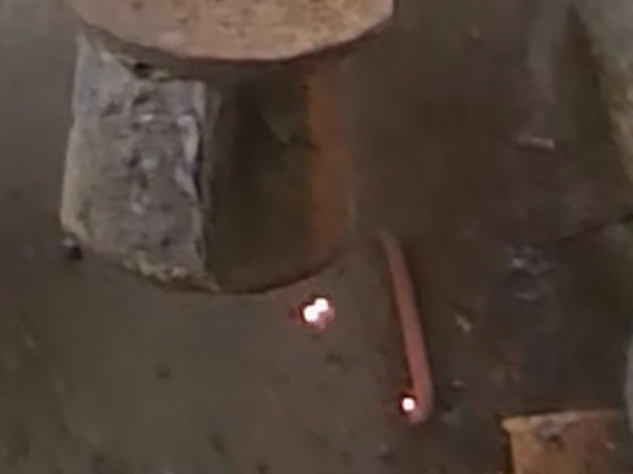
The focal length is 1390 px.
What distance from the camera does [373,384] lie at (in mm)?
861

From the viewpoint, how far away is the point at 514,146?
100.2 centimetres

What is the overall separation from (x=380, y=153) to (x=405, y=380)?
0.714 ft

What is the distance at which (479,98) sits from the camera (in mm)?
1034

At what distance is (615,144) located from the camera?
886mm

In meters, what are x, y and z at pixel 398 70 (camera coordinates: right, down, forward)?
(0.065, -0.132, 1.101)

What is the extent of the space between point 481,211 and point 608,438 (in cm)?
21.3

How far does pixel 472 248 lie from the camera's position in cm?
94.8

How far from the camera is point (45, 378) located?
85.0cm

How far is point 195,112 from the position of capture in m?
0.635

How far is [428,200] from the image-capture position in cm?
98.0

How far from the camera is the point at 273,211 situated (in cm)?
59.6

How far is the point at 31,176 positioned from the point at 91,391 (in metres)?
0.194

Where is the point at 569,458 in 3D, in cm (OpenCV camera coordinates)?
(14.7, 12.9, 80.3)

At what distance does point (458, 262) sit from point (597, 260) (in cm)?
12.4

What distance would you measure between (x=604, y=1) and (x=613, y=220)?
0.636 ft

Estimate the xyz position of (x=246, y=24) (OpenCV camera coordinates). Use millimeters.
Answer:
(-25, -77, 501)
